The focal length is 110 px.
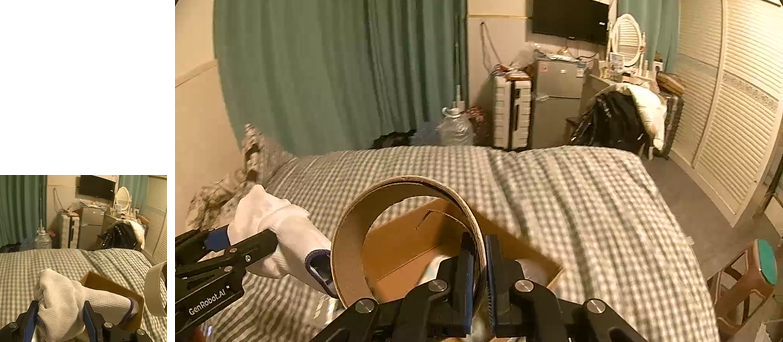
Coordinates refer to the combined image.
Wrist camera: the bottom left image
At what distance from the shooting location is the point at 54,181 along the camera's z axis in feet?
5.455

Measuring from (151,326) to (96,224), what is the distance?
179.8cm

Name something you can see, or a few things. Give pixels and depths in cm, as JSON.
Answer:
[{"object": "box", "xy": [103, 283], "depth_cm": 37.9}, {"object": "white knitted glove", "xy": [62, 301], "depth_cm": 10.8}]

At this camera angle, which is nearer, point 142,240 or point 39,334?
point 39,334

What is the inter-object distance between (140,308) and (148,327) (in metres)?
0.140

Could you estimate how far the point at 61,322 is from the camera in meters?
0.094

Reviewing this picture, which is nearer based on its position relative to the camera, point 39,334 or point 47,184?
point 39,334

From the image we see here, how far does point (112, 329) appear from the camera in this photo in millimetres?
68

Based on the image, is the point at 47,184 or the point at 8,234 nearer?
the point at 47,184

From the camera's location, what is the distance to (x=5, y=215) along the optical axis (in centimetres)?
162.8

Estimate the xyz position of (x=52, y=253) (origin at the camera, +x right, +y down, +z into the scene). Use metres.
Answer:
(-0.164, -0.031, 0.603)

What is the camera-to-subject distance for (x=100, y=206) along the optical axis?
2135mm

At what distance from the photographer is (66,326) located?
96 mm

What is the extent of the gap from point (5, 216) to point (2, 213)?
8.9 centimetres

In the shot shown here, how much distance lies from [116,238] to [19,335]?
1.402 meters

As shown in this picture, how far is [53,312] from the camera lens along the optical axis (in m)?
0.095

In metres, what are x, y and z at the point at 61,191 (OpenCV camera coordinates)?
(-0.318, -1.229, 1.794)

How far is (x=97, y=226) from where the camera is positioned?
1.967 meters
